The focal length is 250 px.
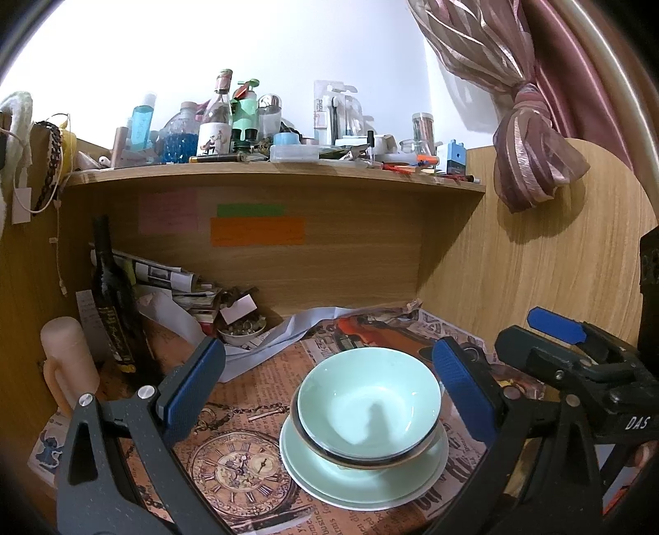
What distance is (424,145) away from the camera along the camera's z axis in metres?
0.502

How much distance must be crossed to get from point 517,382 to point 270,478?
0.433 meters

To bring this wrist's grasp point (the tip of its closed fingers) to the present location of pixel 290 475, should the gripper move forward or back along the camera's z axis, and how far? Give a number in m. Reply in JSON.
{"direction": "forward", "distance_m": 0.053}

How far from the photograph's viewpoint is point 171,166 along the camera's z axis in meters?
0.265

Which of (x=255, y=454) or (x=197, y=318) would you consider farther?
(x=197, y=318)

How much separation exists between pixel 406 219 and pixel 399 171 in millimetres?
280

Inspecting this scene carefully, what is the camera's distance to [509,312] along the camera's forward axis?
0.371 m

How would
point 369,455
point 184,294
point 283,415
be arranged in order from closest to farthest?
point 369,455 → point 283,415 → point 184,294

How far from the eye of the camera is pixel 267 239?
1.758 feet

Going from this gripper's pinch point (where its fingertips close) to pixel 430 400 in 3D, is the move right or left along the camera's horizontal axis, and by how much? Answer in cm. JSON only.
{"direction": "right", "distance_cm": 10.6}

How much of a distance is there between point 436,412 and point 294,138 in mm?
354

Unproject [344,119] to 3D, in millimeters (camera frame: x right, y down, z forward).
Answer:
(37, -311, 479)

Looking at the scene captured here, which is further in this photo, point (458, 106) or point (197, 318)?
point (458, 106)

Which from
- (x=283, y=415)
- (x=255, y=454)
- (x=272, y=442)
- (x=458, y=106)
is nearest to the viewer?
(x=255, y=454)

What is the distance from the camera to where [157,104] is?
1.283ft

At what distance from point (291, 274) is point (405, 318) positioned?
0.328 meters

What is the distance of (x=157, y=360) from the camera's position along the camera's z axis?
335mm

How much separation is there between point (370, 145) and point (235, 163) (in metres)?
0.196

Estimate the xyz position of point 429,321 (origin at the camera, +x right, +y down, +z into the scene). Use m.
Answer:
(0.263, 0.145, 0.605)

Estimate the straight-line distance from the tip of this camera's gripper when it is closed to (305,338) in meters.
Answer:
0.424

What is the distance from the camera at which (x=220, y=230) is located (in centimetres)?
50.2

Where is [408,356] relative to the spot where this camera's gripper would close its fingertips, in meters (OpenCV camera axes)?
(0.093, 0.071, 0.138)

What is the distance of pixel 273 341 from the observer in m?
0.485

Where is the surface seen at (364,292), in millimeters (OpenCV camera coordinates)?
(93, 69, 632)

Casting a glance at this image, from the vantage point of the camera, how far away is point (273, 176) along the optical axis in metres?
0.333

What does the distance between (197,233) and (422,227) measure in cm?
55.2

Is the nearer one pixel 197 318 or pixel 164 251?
pixel 197 318
